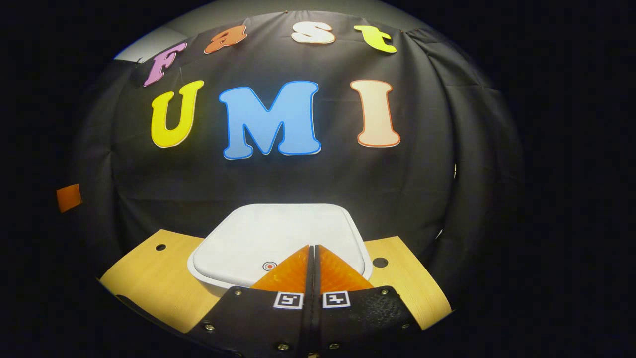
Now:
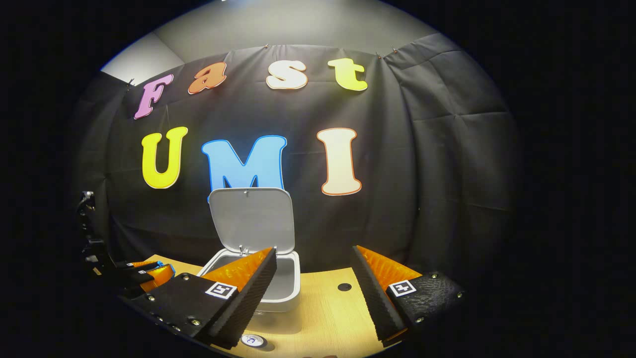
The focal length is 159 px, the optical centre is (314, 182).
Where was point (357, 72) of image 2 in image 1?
[383, 38]
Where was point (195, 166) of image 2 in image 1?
[210, 118]
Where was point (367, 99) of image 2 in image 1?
[398, 60]
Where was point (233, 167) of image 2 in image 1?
[255, 113]
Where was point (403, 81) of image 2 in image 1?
[429, 52]
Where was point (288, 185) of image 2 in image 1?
[319, 134]
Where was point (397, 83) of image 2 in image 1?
[424, 53]
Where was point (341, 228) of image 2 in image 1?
[377, 188]
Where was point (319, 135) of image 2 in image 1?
[352, 84]
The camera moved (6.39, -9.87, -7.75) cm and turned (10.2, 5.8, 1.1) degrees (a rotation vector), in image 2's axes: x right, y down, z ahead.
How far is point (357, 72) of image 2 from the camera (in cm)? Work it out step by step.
Same point in image 1: (383, 38)
Lens distortion: too large to triangulate
Depth ≈ 65.0 cm
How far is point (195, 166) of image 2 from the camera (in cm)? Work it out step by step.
Same point in image 1: (210, 118)
Lens distortion: too large to triangulate
Depth ≈ 51.9 cm
